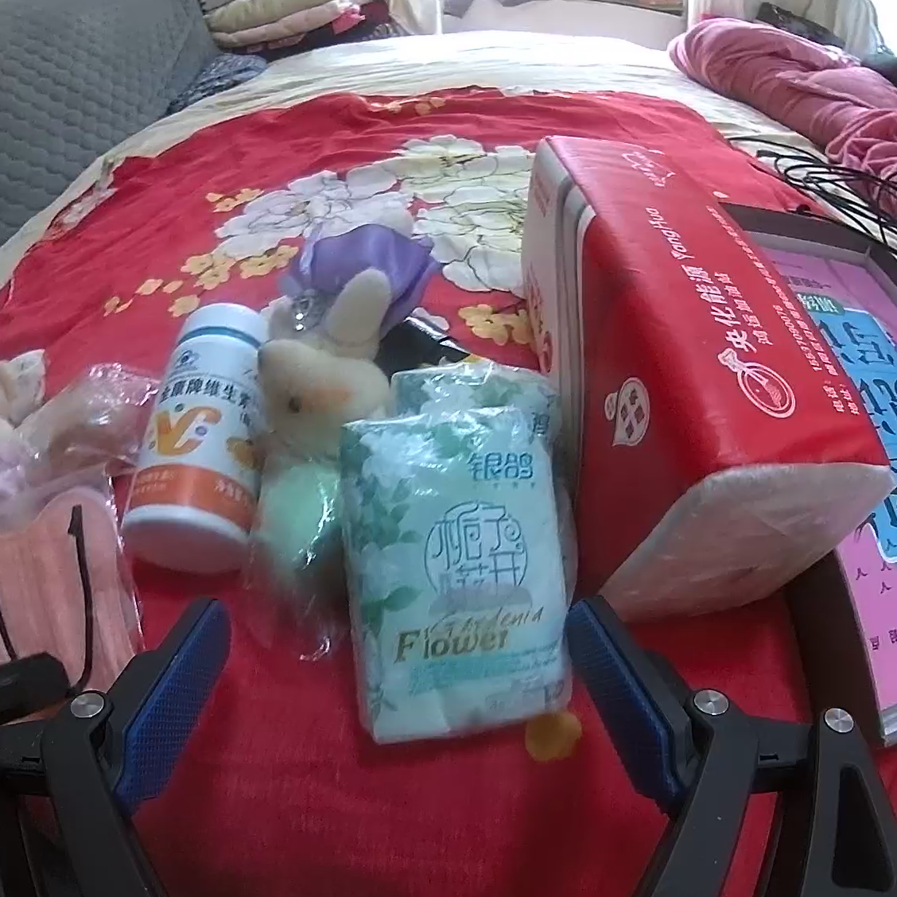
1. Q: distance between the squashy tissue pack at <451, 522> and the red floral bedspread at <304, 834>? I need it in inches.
approx. 3.9in
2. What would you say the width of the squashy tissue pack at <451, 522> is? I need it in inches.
approx. 2.0in
